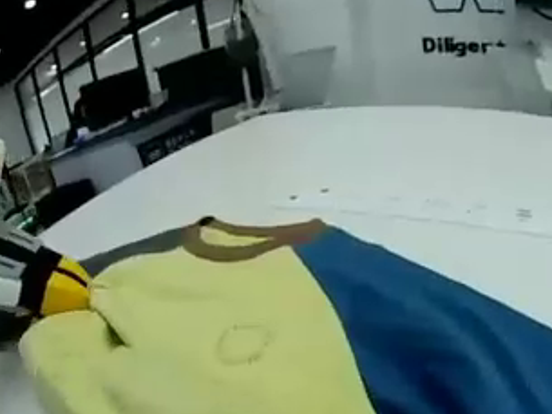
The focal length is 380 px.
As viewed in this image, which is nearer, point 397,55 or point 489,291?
point 489,291

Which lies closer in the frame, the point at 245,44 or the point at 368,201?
the point at 368,201

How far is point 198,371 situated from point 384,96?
2.566 meters

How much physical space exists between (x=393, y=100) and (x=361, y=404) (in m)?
2.561

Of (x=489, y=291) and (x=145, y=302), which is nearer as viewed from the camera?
(x=489, y=291)

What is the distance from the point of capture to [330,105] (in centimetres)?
213.4

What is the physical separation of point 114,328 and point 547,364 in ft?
0.825

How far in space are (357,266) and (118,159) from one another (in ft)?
7.045

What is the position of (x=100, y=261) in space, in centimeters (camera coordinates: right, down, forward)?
(-18.9, 4.6, 37.7)

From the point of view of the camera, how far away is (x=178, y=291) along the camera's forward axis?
27.0 cm

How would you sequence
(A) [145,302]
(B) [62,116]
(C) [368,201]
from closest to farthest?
1. (A) [145,302]
2. (C) [368,201]
3. (B) [62,116]

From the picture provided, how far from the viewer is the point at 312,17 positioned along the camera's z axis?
220.8cm

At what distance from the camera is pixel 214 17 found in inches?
133.21

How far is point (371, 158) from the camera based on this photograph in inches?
19.92

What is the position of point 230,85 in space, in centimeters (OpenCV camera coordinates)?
(-35.3, -90.8, 273.1)

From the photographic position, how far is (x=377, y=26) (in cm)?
231.0

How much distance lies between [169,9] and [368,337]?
423.4 cm

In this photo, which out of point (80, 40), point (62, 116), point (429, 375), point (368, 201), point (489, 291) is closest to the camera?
point (429, 375)

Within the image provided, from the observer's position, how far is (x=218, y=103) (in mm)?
2427

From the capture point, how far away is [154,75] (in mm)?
3919

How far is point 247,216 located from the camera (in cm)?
39.7

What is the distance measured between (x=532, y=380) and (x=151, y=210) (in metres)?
0.479

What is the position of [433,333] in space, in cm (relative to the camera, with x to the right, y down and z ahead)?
(8.0, 6.3, 17.4)
